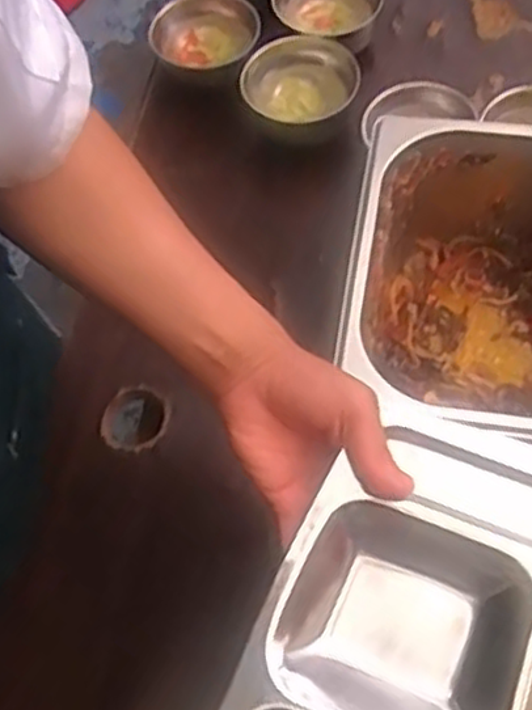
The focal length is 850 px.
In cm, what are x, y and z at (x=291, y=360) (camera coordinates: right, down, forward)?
(1.4, 0.3, 46.8)

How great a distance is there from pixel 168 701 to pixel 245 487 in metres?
0.168

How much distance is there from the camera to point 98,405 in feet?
2.503

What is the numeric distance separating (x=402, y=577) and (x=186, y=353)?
0.552 ft

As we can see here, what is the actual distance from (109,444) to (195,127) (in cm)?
33.4

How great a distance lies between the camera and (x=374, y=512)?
1.487ft

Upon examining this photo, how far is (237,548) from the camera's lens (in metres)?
0.707

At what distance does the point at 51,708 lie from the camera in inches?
25.50

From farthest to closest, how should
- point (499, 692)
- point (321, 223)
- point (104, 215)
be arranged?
point (321, 223)
point (104, 215)
point (499, 692)

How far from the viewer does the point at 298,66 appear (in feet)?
2.864

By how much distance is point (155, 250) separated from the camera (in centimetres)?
47.4

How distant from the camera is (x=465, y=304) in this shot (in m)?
0.764

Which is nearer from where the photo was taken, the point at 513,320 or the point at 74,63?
the point at 74,63

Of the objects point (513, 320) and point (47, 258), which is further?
point (513, 320)

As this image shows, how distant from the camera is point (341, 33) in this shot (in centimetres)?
90.7

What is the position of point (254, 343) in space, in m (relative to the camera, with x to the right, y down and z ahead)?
(-0.006, -0.006, 0.473)

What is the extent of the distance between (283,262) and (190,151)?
15.3 cm

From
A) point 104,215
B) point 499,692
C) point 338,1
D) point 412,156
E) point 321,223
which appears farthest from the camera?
point 338,1

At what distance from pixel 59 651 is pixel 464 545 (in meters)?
0.359

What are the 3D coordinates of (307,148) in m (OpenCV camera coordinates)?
(0.041, -0.207, 0.842)

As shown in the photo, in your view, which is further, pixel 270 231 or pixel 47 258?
pixel 270 231

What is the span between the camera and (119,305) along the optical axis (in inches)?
19.03

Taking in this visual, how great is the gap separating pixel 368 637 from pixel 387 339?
31.7 cm
